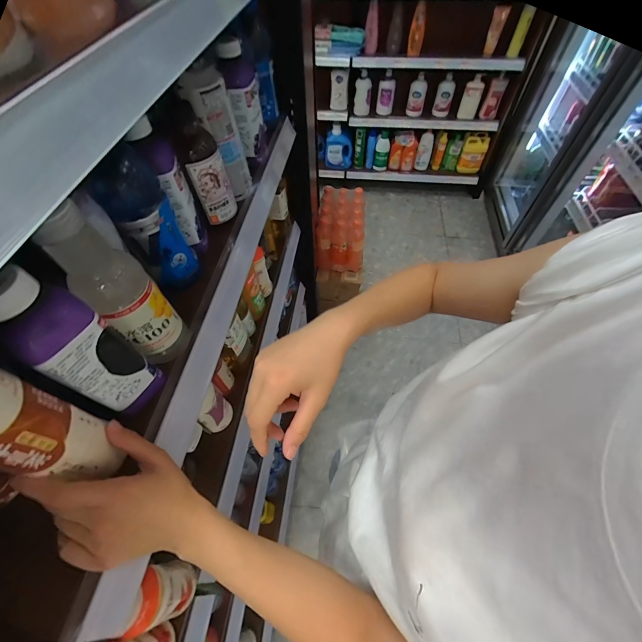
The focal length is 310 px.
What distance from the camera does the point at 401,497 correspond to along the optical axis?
0.920 feet

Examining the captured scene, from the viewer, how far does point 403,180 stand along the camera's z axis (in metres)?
2.29

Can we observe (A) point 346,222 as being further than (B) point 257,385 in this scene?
Yes

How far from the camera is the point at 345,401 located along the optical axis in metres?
1.49

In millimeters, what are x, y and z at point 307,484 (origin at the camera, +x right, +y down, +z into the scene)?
(-56, 686, 1307)

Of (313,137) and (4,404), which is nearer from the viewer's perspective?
(4,404)

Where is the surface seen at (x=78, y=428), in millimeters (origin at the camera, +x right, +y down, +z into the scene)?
(-205, 91, 264)

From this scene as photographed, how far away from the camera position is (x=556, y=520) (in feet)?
0.56

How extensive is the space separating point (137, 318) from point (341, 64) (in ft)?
7.05

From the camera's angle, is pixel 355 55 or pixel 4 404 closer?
pixel 4 404

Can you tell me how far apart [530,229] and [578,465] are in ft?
5.82

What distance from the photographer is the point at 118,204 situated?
32.6 cm

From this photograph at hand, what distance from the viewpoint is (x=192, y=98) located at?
1.361 ft

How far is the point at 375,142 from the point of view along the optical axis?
219.2 centimetres

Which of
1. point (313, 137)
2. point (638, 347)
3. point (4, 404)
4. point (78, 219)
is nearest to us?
point (638, 347)

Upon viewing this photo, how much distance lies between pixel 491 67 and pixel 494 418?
1.96 meters

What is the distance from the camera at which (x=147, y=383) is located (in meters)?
0.34

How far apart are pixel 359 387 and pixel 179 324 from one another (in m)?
1.27

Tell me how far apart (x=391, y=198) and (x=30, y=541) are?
249.1cm

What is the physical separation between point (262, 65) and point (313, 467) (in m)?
1.35

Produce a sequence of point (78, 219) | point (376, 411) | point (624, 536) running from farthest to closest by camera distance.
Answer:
point (376, 411) → point (78, 219) → point (624, 536)

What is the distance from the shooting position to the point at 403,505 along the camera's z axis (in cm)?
27.3

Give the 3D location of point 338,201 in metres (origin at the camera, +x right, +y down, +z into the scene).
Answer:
(0.070, -0.471, 1.223)
